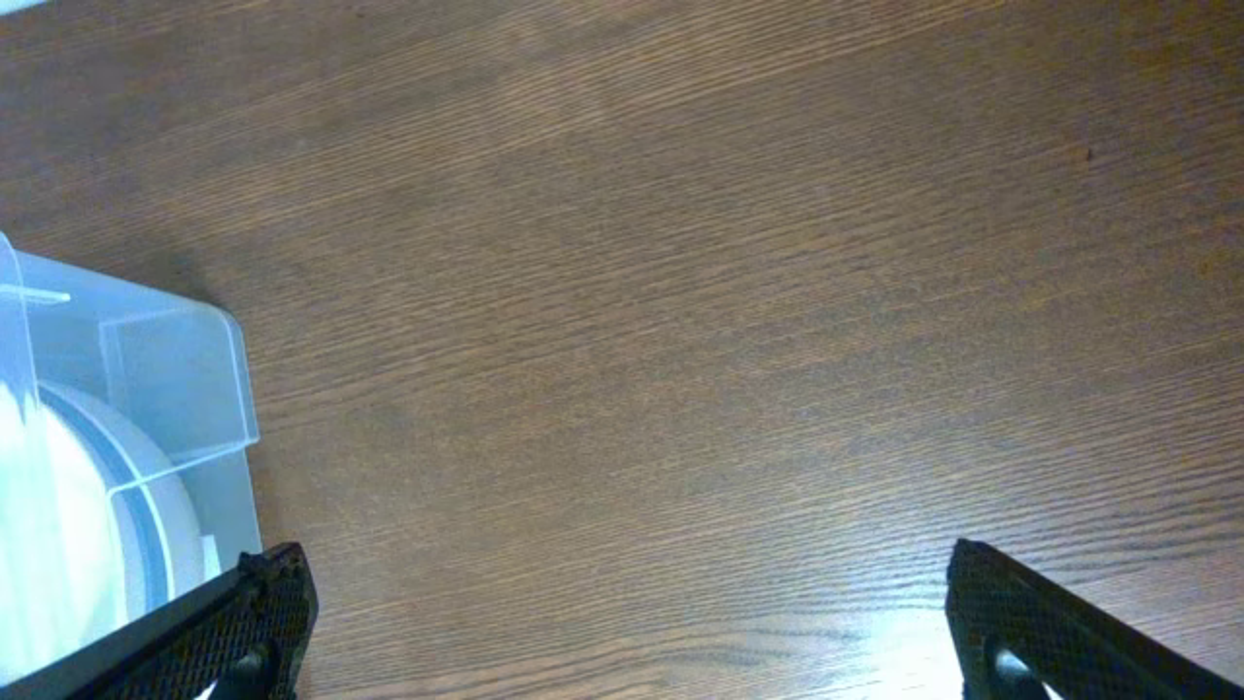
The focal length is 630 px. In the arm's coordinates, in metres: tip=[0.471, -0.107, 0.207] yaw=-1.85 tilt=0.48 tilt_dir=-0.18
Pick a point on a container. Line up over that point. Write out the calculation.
Container: at (131, 459)
Going straight down, the gripper lands at: (639, 440)
Offset right in the picture ~ -0.221 m
Offset up in the picture ~ -0.007 m
Picture right, in the arm's axes = (cos(yaw), sin(yaw)) = (cos(-1.85), sin(-1.85)) = (-0.276, -0.961)
Picture up, in the arm's axes = (-sin(yaw), cos(yaw)) = (0.961, -0.276)
Move = offset right * picture right + offset up * picture up = -0.221 * (-0.276, -0.961) + (-0.007) * (0.961, -0.276) = (0.054, 0.214) m
New position = tip + move = (0.471, -0.107) + (0.054, 0.214) = (0.525, 0.107) m
Distance to move = sqrt(0.054**2 + 0.214**2) = 0.221 m
Lined up before moving (within 0.02 m)? 0.221 >= 0.02, so no
